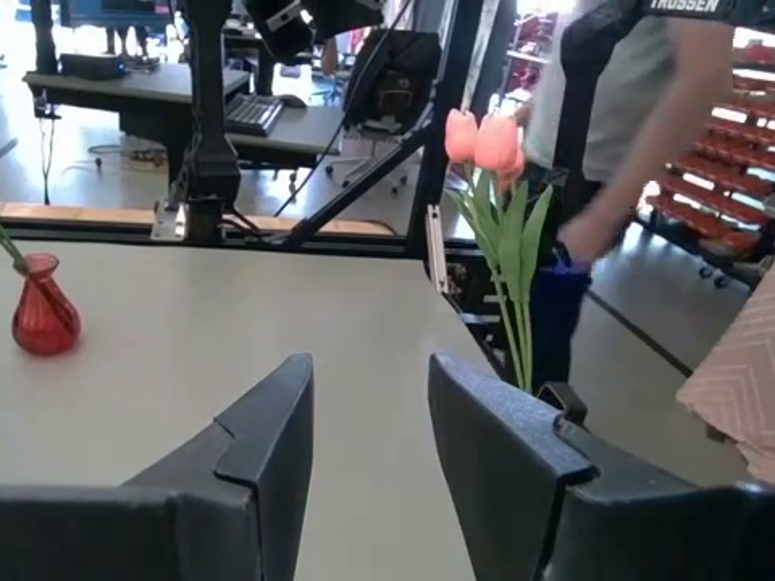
Tell me whether the pink tulip at pixel x=460, y=123 is above or below the gripper axis in the wrist view, and how far. In cm, please. Round it. Say it as you would aloud.
up four centimetres
Sideways move to line up with the leaf at pixel x=536, y=220, please. In cm, please. Round it. Say it as you would aloud.
right sixteen centimetres
Align with the pink tulip at pixel x=460, y=123: left or right?
right
